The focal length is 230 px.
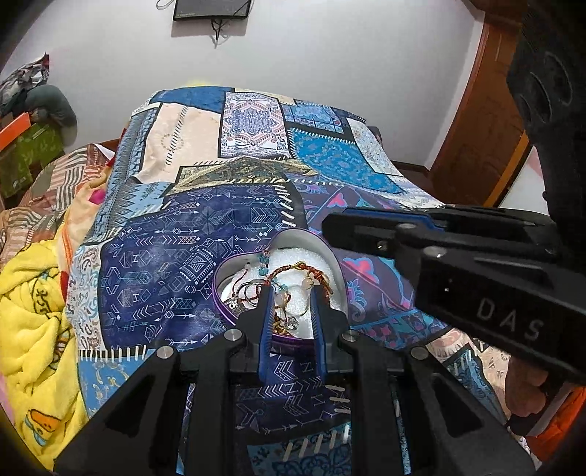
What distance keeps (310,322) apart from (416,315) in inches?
5.26

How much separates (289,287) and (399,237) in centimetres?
10.3

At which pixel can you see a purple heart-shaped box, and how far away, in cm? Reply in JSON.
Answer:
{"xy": [225, 293], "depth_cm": 14.7}

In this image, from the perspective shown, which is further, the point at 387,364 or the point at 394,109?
the point at 394,109

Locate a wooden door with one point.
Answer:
(476,128)

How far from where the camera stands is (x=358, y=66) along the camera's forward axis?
3.689 feet

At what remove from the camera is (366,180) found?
1.608 feet

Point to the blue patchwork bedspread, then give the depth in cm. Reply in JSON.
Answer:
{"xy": [175, 234], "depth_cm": 18.7}

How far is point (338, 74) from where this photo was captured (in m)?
1.149

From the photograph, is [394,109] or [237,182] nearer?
[237,182]

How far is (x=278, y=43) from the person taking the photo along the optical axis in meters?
0.922

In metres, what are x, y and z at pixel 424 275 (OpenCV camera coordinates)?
(0.033, 0.010, 0.050)

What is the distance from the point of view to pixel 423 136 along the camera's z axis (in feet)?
5.516

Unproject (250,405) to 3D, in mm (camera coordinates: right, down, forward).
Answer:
(-28, 108, 112)

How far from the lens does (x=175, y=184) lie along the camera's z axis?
30.8 cm

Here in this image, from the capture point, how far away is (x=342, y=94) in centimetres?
126.6

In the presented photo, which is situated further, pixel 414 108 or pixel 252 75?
pixel 414 108

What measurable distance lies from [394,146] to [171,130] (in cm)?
181.4

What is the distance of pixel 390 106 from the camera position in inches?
55.16

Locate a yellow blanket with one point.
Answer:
(33, 311)

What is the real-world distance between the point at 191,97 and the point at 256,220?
50.5cm
